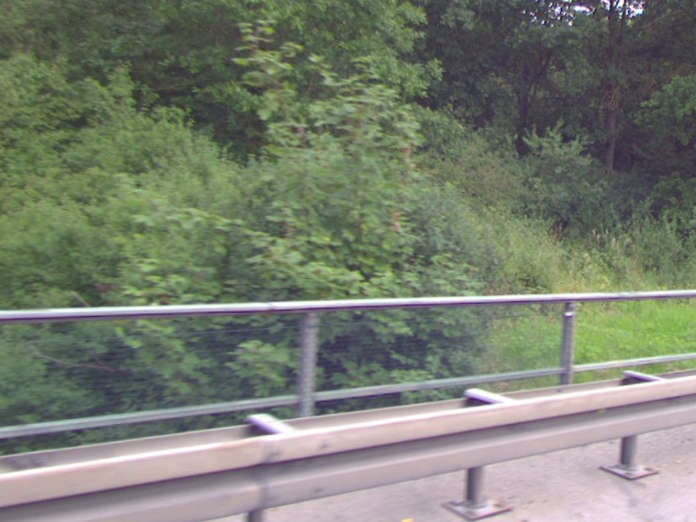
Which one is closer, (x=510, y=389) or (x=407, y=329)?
(x=407, y=329)

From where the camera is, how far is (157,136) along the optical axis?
13.7 m

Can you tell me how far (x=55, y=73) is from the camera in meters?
17.6

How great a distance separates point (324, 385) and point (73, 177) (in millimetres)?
5960

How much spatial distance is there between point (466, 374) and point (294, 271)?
224 centimetres

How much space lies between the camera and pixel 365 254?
338 inches

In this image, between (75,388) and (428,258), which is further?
(75,388)

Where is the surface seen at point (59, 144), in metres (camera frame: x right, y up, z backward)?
(-4.78, 1.90, -15.39)

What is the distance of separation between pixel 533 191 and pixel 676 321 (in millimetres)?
8765

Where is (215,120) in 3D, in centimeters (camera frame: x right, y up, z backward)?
(-258, 269, -1779)

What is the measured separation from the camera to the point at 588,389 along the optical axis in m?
9.16

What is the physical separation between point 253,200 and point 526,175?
35.9ft

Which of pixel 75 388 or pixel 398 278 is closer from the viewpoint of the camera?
pixel 398 278

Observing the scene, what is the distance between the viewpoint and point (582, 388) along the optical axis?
9.23 m

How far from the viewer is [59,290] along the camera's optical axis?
31.9 ft

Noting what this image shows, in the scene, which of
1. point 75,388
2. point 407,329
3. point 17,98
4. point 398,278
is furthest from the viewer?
point 17,98

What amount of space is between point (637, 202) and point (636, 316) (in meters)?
10.7

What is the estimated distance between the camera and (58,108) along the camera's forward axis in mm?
15675

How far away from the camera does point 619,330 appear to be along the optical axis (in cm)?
1118

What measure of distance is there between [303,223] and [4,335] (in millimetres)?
4317

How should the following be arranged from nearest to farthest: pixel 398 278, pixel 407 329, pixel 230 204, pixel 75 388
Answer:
pixel 398 278, pixel 407 329, pixel 230 204, pixel 75 388

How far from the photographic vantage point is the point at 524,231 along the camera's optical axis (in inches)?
628

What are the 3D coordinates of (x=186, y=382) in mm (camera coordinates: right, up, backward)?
(-1256, -936, -7152)
